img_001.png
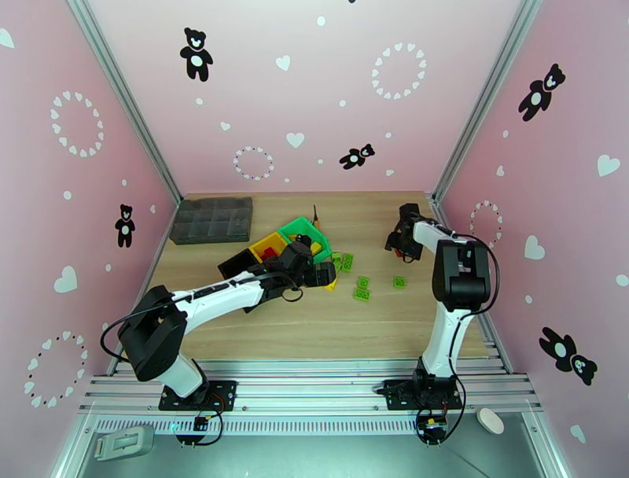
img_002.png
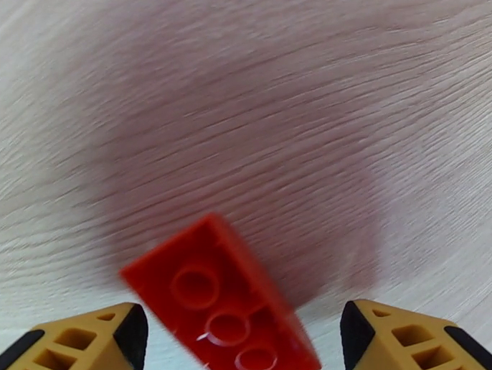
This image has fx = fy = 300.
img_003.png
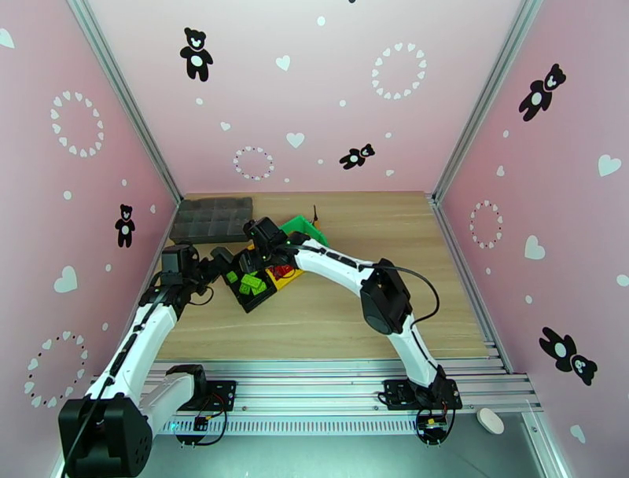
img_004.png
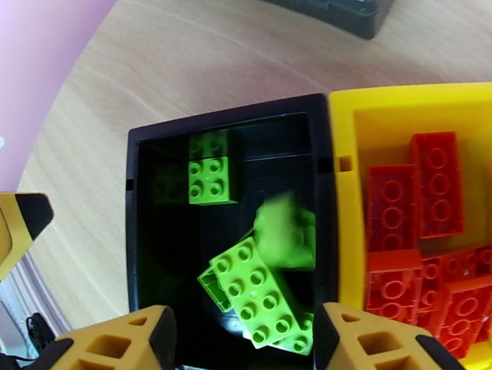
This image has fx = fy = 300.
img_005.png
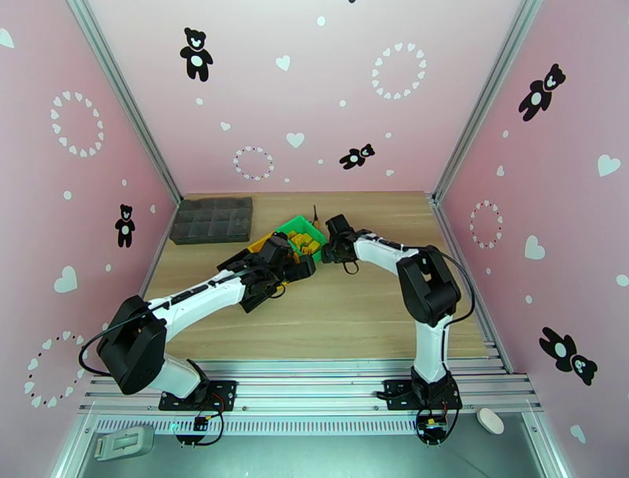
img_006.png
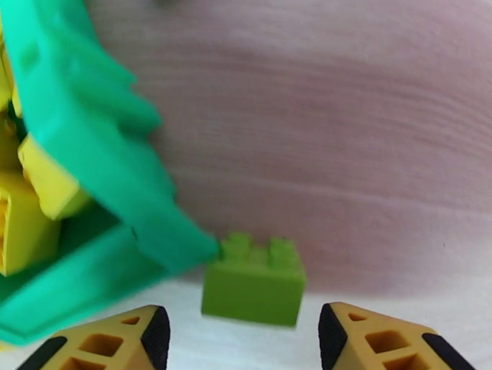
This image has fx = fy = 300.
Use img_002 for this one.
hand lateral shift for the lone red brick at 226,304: left 5 mm
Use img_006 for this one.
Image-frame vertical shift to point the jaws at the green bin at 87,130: up
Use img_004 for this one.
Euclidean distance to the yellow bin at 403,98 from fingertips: 115 mm
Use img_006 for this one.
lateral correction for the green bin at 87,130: left
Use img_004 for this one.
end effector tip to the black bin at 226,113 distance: 103 mm
